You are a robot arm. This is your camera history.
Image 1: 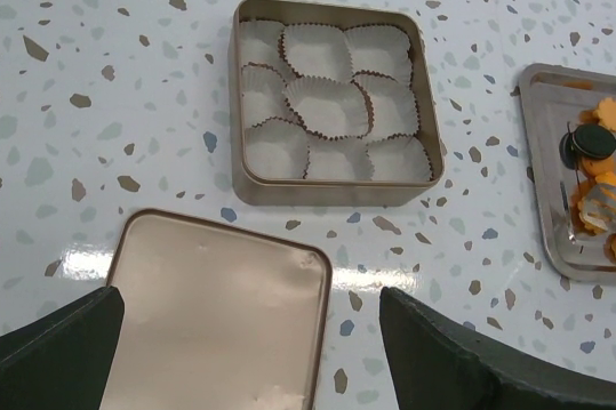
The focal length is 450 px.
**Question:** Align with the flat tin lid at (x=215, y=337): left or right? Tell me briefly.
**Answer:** Pretty sure it's left.

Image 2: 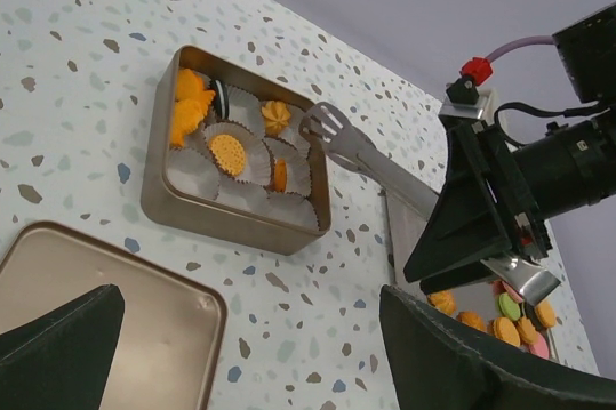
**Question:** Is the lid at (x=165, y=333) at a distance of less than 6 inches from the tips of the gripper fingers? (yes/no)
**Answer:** no

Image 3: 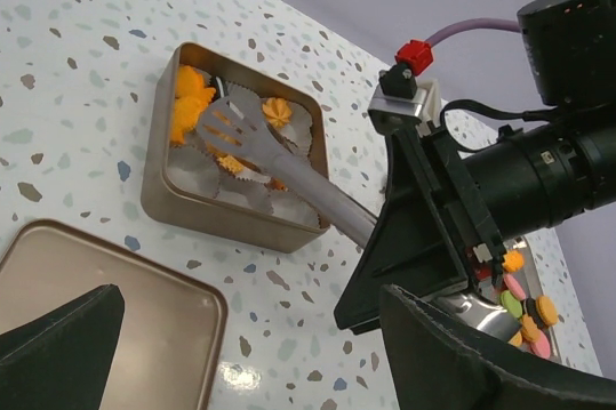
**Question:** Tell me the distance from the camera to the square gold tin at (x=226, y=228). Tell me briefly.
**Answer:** I'd estimate 16.8 inches.

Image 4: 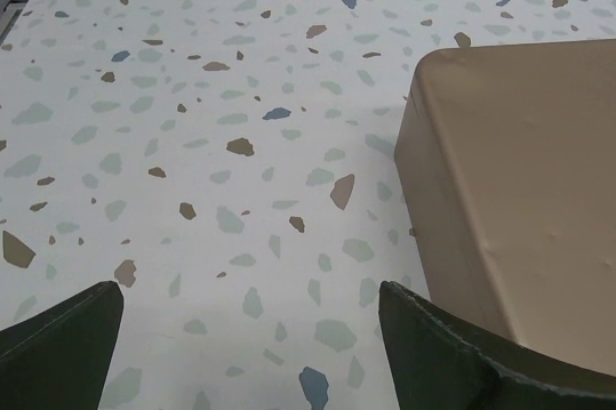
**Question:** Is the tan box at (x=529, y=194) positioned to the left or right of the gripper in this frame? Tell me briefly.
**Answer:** Right for the tan box at (x=529, y=194).

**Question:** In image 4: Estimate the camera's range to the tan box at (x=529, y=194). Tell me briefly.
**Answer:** It's roughly 7.1 inches from the lens.

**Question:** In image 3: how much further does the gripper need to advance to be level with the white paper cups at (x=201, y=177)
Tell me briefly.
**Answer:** 9.9 inches more.

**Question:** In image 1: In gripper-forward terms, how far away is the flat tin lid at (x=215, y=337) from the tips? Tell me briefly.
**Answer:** 3.7 inches along the approach axis.

